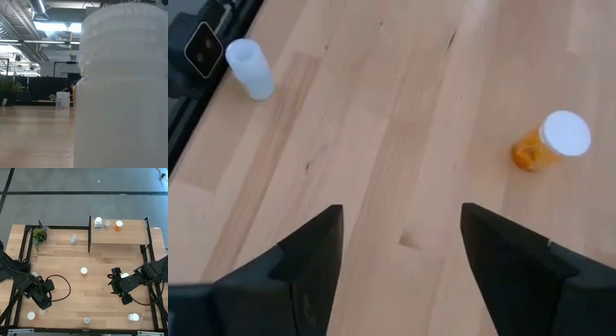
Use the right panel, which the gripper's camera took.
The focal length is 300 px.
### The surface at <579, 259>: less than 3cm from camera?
No.

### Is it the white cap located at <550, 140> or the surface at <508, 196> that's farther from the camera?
My answer is the surface at <508, 196>.

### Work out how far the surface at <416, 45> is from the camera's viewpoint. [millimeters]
The depth is 367mm.

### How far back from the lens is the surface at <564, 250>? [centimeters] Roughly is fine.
About 7cm.

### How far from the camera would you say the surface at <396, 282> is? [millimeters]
Roughly 290mm from the viewpoint.

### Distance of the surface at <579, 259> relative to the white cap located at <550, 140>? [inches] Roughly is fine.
9in

